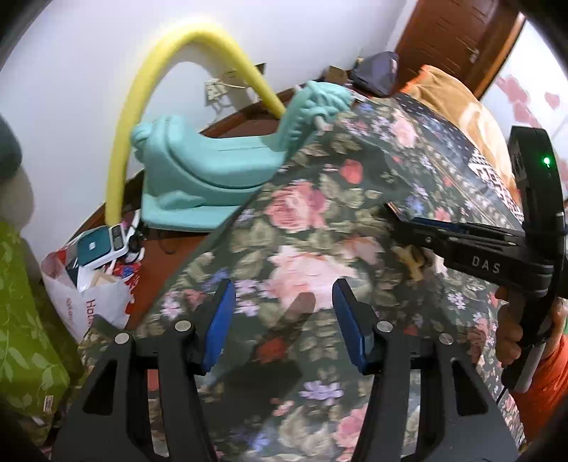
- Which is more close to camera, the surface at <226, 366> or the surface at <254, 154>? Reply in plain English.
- Measured from the camera, the closer of the surface at <226, 366> and the surface at <254, 154> is the surface at <226, 366>.
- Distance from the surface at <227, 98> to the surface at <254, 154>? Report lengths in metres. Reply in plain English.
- Between the surface at <254, 154> and the surface at <227, 98>, the distance is 0.398 meters.
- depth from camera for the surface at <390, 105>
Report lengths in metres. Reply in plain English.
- The depth of the surface at <390, 105> is 0.237 meters.
